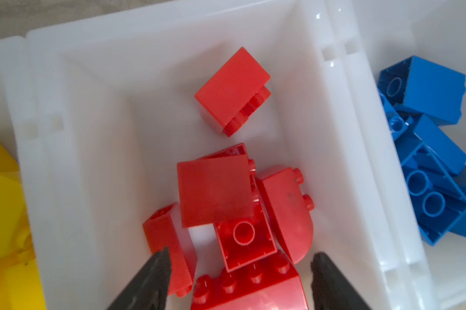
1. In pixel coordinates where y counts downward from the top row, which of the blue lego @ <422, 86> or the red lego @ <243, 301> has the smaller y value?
the blue lego
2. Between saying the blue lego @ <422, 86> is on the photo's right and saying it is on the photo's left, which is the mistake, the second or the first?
the second
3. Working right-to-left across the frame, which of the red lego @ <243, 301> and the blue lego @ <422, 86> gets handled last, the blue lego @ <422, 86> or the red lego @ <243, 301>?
the red lego
